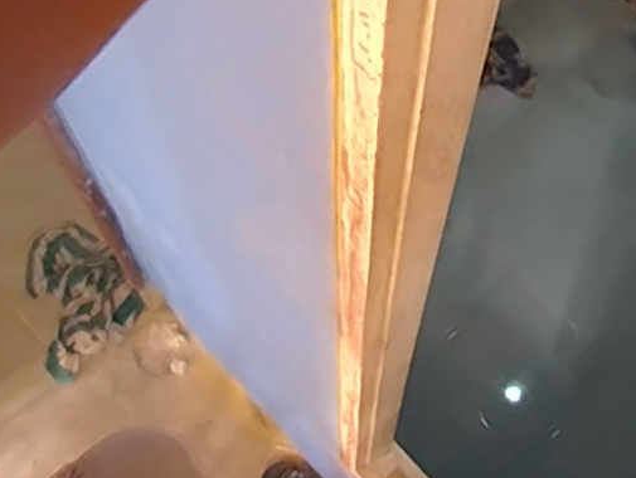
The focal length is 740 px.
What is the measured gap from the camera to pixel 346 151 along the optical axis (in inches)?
22.49

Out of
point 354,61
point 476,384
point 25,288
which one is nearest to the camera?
point 354,61

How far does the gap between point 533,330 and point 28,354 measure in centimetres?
156.1

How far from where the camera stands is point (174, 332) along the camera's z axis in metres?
2.163

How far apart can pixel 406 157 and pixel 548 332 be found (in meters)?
1.977

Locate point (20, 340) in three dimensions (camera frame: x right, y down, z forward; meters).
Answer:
(-0.849, 0.291, 2.145)

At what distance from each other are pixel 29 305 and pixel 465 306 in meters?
1.386

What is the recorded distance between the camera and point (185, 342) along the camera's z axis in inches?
84.83

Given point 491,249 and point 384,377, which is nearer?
point 384,377

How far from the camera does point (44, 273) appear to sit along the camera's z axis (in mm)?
2183

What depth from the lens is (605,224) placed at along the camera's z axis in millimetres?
2414

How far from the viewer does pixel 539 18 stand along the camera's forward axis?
8.391ft

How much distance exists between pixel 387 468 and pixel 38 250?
1265 mm

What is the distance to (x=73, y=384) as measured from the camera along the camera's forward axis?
2.125 m

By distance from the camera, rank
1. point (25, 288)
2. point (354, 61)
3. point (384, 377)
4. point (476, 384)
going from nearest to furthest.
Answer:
point (354, 61), point (384, 377), point (25, 288), point (476, 384)

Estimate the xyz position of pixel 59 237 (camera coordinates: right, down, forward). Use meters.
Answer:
(-0.754, -0.004, 2.204)

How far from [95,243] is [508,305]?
1332 millimetres

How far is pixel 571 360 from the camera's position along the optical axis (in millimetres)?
2311

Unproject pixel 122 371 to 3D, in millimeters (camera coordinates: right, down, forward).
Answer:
(-561, 383, 2139)

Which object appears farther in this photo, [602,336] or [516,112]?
[516,112]

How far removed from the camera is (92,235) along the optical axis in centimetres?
221.5

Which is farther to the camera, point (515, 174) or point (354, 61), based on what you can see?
point (515, 174)

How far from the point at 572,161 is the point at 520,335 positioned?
24.71 inches
